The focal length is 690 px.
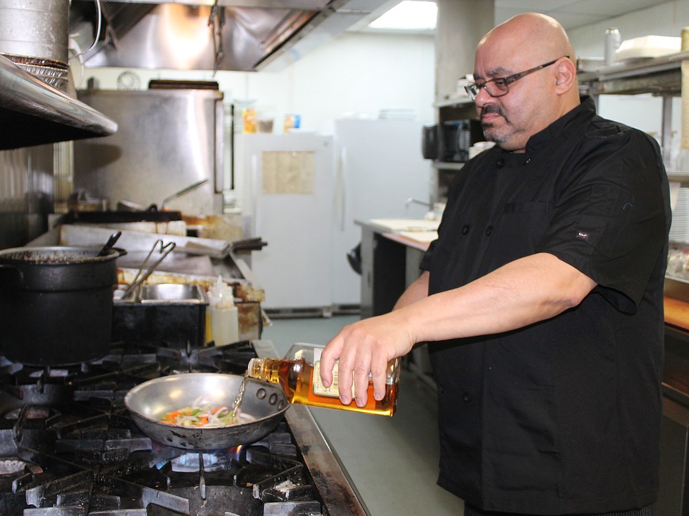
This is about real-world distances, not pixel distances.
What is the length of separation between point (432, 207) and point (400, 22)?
8.31 feet

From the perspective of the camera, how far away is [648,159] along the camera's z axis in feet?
4.82

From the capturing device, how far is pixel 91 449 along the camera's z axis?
1.32 metres

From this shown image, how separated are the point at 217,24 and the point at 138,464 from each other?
361 cm

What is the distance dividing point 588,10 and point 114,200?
542cm

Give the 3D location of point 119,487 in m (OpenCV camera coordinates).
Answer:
(-0.38, 0.38, 1.16)

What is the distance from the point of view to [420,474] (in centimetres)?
343

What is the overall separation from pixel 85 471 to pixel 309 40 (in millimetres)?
2420

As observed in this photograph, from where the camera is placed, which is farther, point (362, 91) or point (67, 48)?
point (362, 91)

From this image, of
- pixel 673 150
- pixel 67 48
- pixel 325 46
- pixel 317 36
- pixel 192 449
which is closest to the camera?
pixel 192 449

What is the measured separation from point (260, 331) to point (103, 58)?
9.95 feet

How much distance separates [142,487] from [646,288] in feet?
3.63

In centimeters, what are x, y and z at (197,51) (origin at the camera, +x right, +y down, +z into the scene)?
(-101, -141, 477)

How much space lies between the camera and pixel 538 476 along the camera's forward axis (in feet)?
5.10

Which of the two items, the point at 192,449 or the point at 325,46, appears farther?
the point at 325,46

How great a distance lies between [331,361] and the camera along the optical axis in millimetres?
965

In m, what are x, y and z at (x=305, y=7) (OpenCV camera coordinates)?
(-0.14, -0.88, 2.42)

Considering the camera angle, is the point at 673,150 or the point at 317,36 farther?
the point at 673,150

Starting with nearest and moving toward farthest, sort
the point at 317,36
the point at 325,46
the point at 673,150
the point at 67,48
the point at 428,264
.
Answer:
the point at 67,48
the point at 428,264
the point at 317,36
the point at 673,150
the point at 325,46

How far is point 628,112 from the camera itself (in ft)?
23.9

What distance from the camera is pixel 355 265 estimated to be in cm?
627

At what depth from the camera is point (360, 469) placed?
351 centimetres

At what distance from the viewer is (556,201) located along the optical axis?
1546 millimetres
